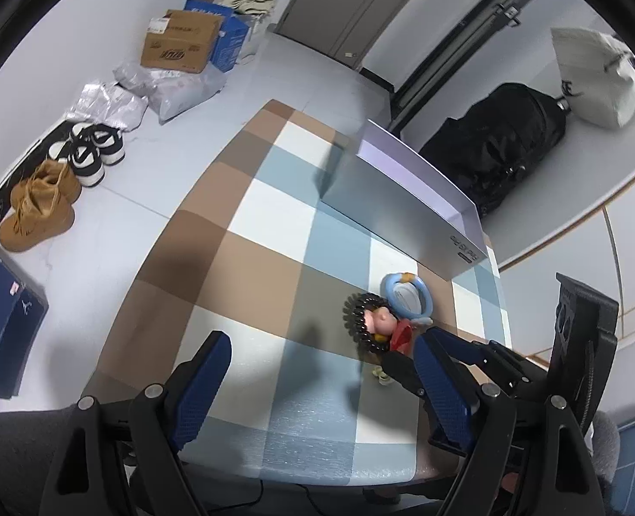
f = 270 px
Q1. Is the black bag at pixel (507, 133) less than 33 inches out from the lens? True or false?
A1. True

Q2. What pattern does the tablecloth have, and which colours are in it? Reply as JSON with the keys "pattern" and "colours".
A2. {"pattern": "checked", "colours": ["brown", "blue", "white"]}

Q3. Depth check: which is nearer the camera, point (329, 95) or point (342, 376)?
A3. Point (342, 376)

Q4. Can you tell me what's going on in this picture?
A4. Two black robotic grippers reach over a cloth-covered table holding an open grey box and a small cluster of hair ties and trinkets, with shoes, bags and boxes on the floor around it.

Q5. Along the viewing direction, how far away is point (207, 303)?
A5. 6.2 inches

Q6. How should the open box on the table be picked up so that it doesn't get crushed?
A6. Grip one side wall gently

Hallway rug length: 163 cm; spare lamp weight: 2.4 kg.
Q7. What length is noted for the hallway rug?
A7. 163 cm

